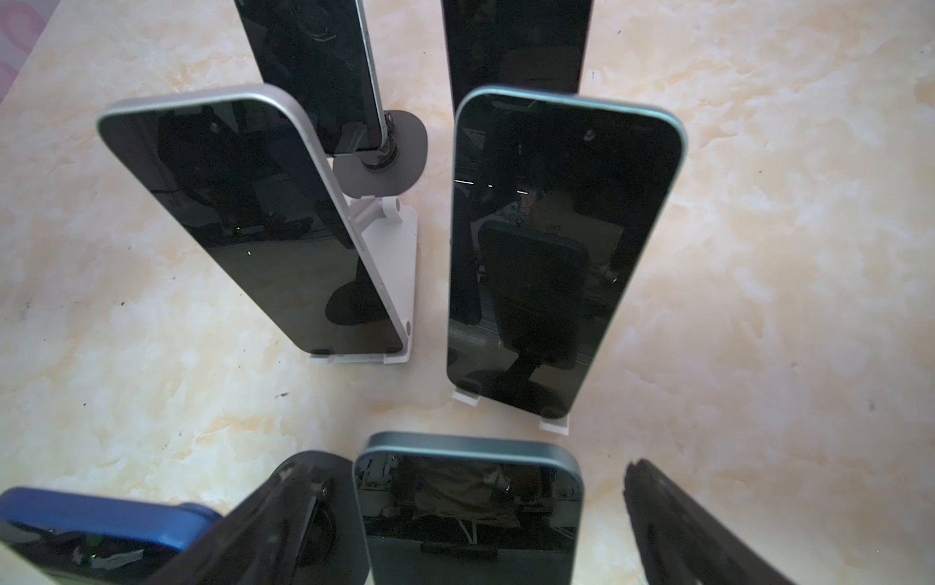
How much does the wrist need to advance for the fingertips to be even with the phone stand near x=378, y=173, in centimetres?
about 22.2 centimetres
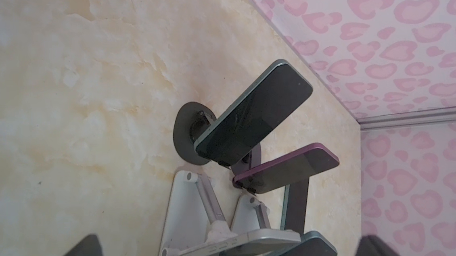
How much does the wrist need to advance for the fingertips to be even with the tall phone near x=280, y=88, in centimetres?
about 20.9 centimetres
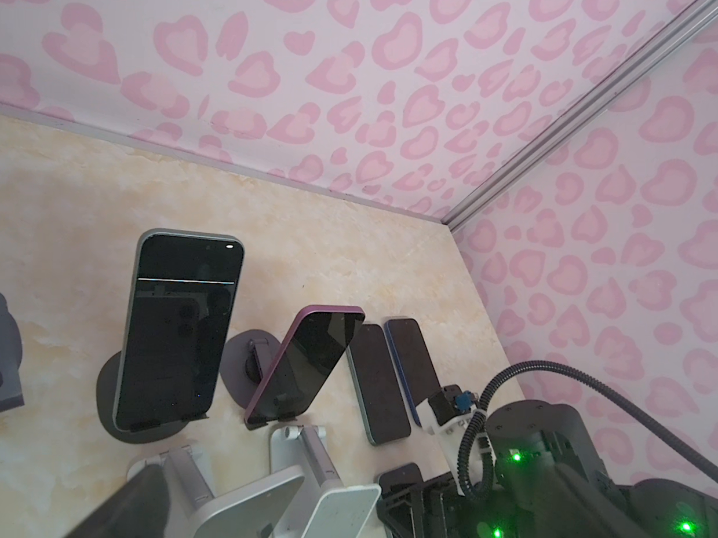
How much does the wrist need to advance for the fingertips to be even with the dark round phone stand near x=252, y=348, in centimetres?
about 28.2 centimetres
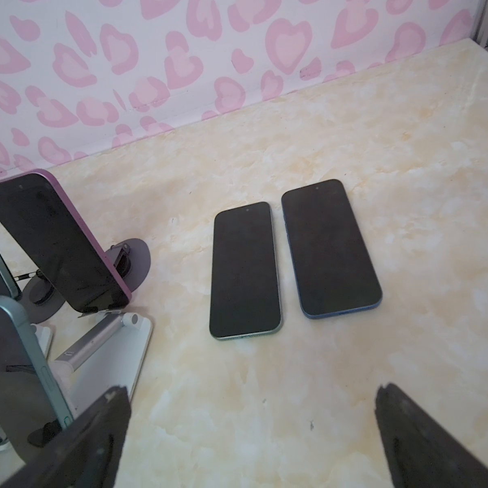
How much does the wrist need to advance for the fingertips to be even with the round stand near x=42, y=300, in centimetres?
about 22.1 centimetres
